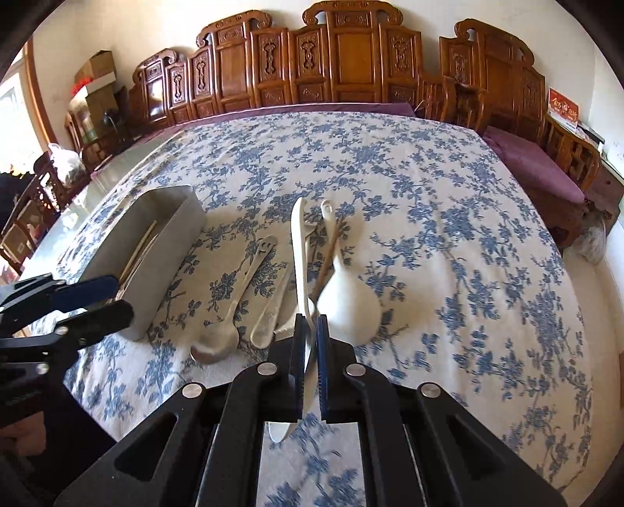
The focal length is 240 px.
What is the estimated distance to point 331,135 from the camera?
0.47 metres

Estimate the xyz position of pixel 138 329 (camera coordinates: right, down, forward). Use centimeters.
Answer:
(-18.2, 7.0, 19.9)

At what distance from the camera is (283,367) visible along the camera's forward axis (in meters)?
0.08

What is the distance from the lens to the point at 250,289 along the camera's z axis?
0.777 feet

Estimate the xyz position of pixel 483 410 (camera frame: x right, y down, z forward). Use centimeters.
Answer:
(14.4, 12.3, 13.2)

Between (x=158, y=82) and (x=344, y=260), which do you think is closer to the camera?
(x=344, y=260)

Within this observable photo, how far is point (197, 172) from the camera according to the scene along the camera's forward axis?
41.9 centimetres

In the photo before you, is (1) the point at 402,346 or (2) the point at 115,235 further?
(2) the point at 115,235

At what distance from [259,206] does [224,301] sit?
0.15 m

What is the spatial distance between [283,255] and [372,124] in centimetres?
44.4

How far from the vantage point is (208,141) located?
0.55m

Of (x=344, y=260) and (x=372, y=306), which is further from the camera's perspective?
(x=344, y=260)

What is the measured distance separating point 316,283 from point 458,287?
0.480ft

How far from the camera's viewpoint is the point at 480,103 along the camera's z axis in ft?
1.61

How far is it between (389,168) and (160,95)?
71.89 inches

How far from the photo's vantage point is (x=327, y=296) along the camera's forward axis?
0.662 ft

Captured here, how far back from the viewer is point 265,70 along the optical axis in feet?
3.32

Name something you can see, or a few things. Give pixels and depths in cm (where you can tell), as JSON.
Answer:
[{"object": "metal fork", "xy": [272, 312], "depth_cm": 21.7}, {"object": "big white paddle spoon", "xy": [351, 308], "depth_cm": 18.9}, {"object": "brown chopstick", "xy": [328, 254], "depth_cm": 24.7}, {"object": "white plastic spoon", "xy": [298, 242]}, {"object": "tray", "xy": [163, 265], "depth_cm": 23.5}]
